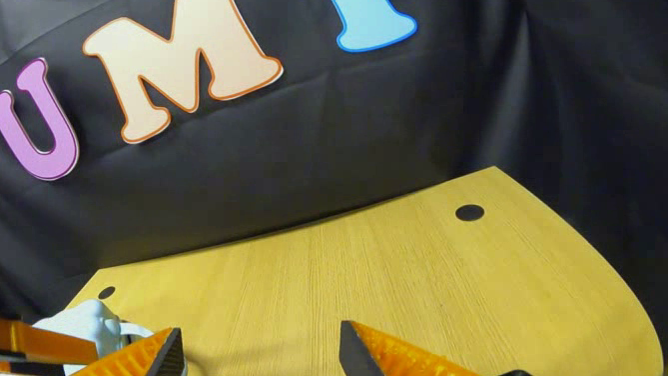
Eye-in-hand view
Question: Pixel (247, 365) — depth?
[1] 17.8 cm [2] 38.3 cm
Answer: 2

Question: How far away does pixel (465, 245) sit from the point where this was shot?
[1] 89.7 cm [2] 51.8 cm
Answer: 2

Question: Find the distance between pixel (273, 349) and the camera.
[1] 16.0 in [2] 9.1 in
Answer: 1

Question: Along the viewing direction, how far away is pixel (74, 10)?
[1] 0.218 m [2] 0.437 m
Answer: 2

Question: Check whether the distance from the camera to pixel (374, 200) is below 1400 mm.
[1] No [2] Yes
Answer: 2

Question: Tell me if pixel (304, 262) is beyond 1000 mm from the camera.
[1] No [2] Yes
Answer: 1

